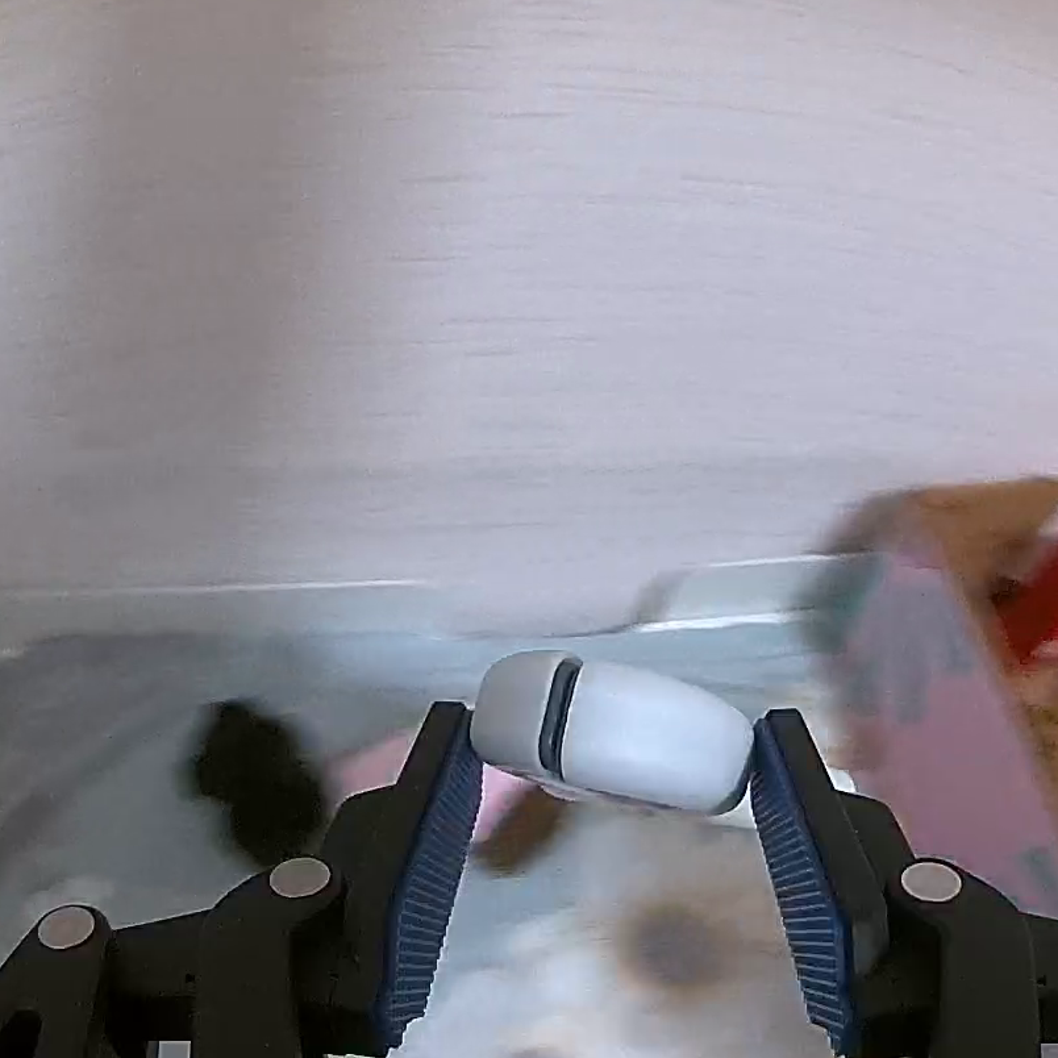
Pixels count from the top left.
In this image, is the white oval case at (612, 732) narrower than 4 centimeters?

Yes

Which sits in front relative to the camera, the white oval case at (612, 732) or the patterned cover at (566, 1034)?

That's the white oval case.

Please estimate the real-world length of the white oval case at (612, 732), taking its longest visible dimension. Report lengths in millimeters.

close to 38 millimeters

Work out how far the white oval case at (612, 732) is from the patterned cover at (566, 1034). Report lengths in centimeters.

It's about 22.1 centimeters.

